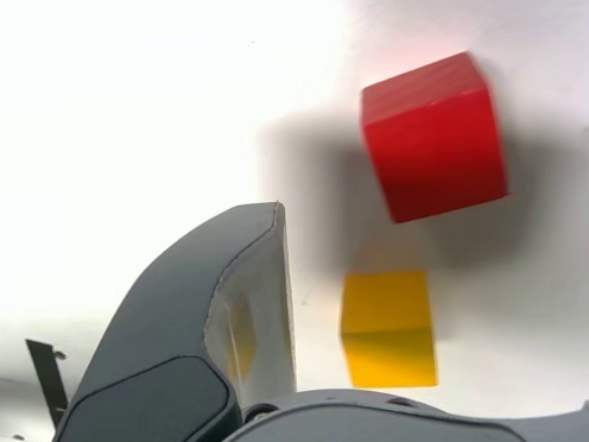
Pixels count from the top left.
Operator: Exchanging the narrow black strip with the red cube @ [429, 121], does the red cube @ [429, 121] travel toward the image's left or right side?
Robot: left
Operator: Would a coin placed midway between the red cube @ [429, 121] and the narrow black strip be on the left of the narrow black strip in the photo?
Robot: no
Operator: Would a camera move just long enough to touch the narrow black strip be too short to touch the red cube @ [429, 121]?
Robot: no
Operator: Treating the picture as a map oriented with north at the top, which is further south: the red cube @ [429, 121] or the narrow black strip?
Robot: the narrow black strip
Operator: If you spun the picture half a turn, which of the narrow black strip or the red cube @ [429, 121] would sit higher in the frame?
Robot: the narrow black strip
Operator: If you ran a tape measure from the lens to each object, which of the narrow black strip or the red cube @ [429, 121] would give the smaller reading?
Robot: the red cube
